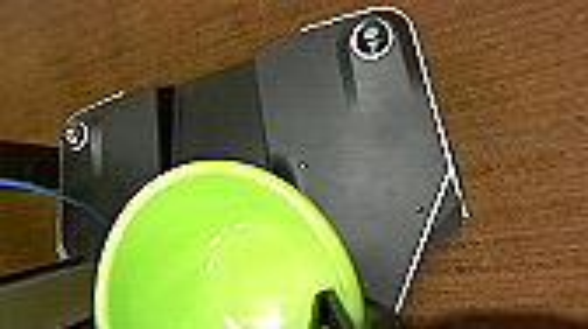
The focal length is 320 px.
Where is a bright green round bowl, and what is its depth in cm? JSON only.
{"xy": [222, 253], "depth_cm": 16.7}
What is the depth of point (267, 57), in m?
0.478
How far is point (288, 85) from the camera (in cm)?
45.9
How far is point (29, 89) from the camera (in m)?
0.961
